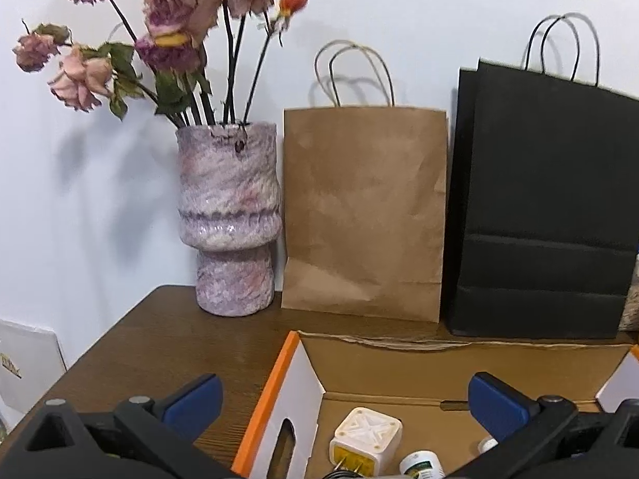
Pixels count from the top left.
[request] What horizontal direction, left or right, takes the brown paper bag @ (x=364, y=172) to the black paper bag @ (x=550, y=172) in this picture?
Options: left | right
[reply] right
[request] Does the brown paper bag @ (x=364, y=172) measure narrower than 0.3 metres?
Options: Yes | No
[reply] Yes
